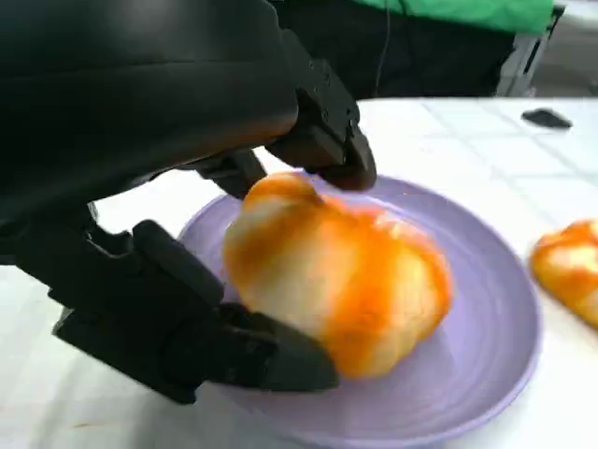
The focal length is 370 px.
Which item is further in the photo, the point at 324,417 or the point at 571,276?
the point at 571,276

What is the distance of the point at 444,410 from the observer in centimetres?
16.1

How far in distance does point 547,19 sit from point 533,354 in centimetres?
78.6

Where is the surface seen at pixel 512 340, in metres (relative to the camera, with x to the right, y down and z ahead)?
(0.106, 0.058, 0.186)

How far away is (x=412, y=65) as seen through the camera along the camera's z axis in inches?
29.84

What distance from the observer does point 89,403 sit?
166 millimetres

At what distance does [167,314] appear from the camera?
8.6 cm

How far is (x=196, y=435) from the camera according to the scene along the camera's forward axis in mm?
158

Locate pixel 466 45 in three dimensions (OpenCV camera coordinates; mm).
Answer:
(331, -369, 741)

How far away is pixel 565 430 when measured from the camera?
16.9cm

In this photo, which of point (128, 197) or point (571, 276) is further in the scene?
point (128, 197)

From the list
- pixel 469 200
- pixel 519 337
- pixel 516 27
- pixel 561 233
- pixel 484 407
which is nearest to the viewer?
pixel 484 407

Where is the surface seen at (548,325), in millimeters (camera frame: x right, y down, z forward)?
(145, 60, 216)

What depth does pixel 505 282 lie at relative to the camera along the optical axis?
8.54 inches

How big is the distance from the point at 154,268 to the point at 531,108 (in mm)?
579

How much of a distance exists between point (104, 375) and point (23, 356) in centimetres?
4.4

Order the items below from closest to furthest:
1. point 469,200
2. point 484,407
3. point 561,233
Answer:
1. point 484,407
2. point 561,233
3. point 469,200

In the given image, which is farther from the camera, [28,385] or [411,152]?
[411,152]

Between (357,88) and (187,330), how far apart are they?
76.7 cm

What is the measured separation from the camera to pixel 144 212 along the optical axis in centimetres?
28.4

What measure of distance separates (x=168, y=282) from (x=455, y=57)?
836 millimetres

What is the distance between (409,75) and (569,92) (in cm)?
211.7

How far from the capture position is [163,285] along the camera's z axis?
0.277 ft
